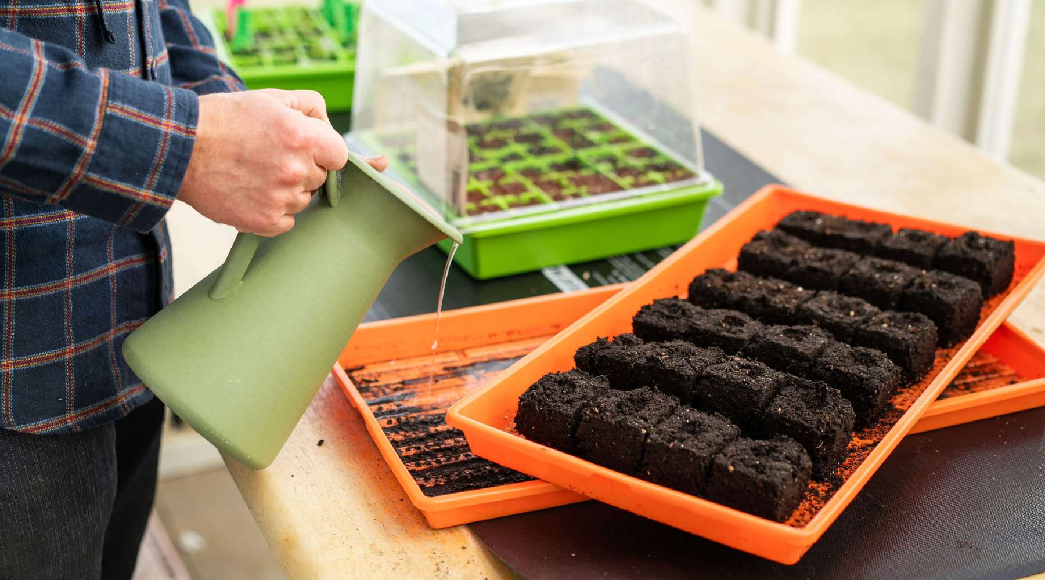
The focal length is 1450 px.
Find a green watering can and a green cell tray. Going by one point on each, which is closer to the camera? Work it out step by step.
Green watering can: pixel (280, 313), depth ≈ 97.4 cm
Green cell tray: pixel (561, 192), depth ≈ 144.6 cm
Depths: 97.4 < 144.6
Answer: green watering can
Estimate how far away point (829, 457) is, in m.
1.018
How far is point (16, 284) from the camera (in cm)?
101.8
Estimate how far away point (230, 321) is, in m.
0.970
